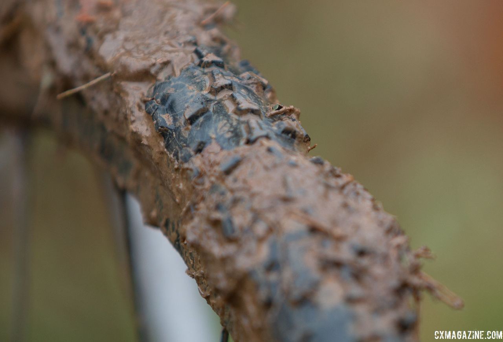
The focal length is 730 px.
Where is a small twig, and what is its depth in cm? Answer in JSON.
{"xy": [83, 86], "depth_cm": 17.0}
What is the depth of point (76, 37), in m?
0.18
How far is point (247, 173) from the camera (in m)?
0.13
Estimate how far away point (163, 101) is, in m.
0.15
